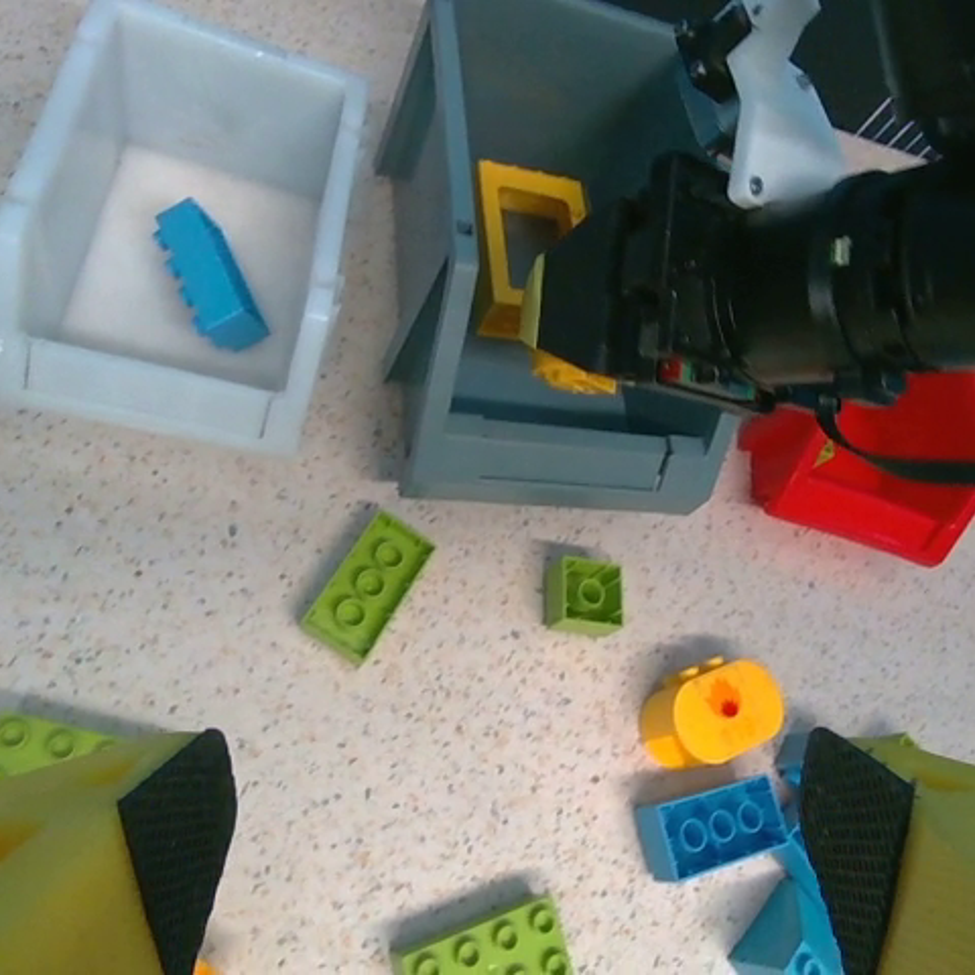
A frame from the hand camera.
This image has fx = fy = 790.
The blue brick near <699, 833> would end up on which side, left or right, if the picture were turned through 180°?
left
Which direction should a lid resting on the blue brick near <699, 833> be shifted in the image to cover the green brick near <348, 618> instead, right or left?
left
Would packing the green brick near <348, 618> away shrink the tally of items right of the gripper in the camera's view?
no
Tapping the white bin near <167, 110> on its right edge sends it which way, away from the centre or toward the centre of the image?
away from the centre
